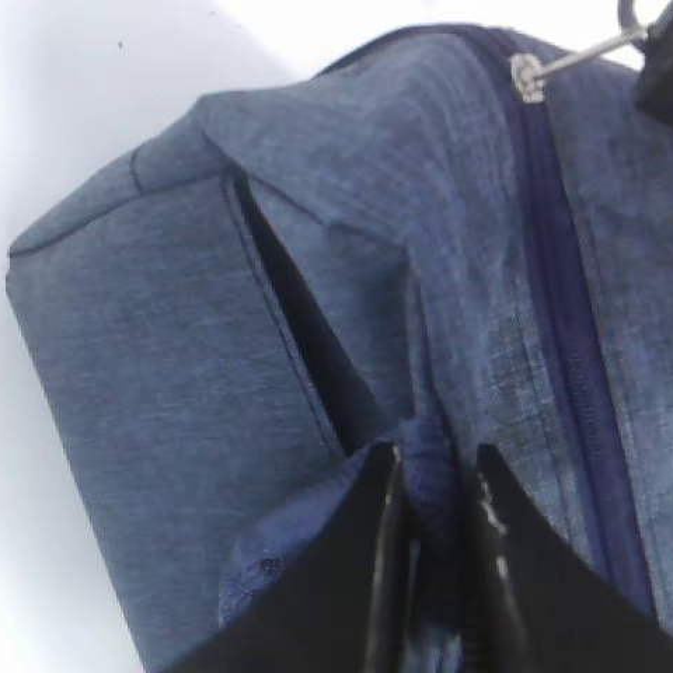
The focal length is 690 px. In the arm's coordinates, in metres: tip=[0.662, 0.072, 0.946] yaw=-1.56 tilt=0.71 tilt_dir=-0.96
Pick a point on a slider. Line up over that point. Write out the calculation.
Slider: pixel (529, 75)
Where the gripper would land: (158, 405)
Offset right in the picture: about 0.021 m
Offset up in the picture: about 0.081 m
Picture right, in the arm's axes = (cos(yaw), sin(yaw)) = (cos(-1.56), sin(-1.56)) = (0.011, -1.000)
Picture up, in the arm's axes = (-sin(yaw), cos(yaw)) = (1.000, 0.011)
Move = offset right * picture right + offset up * picture up = 0.021 * (0.011, -1.000) + 0.081 * (1.000, 0.011) = (0.081, -0.020) m
Goal = tip + move = (0.662, 0.072) + (0.081, -0.020) = (0.743, 0.052) m
Length of the move = sqrt(0.081^2 + (-0.020)^2) = 0.083 m
Lined up before the move (within 0.02 m)? 0.083 >= 0.02, so no
